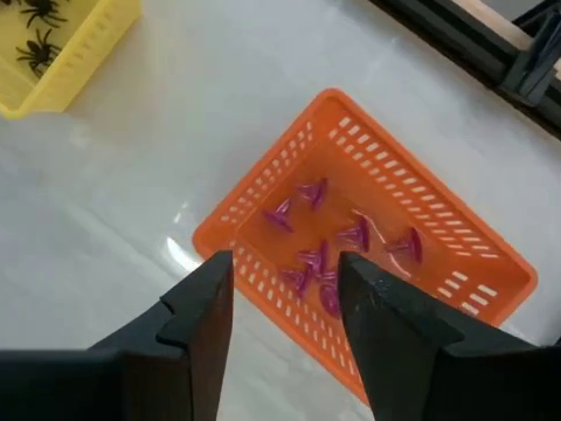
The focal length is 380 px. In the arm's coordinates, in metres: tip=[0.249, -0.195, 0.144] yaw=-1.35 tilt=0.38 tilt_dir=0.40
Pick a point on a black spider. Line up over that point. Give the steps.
Black spider: pixel (43, 52)
Where the gripper would land: (289, 239)
Gap right in the picture ≈ -0.162 m
Gap up in the picture ≈ 0.122 m
Picture right, in the arm's axes = (cos(yaw), sin(yaw)) = (cos(-1.35), sin(-1.35)) = (0.219, -0.976)
Picture up, in the arm's axes = (-sin(yaw), cos(yaw)) = (0.976, 0.219)
Move = gap right × picture right + gap up × picture up = -0.162 × (0.219, -0.976) + 0.122 × (0.976, 0.219) = (0.084, 0.185) m
Target = tip + move = (0.249, -0.195) + (0.084, 0.185) = (0.333, -0.010) m
Length of the move = √(0.084² + 0.185²) = 0.203 m
Lined up already (within 0.02 m)? 0.203 ≥ 0.02, so no
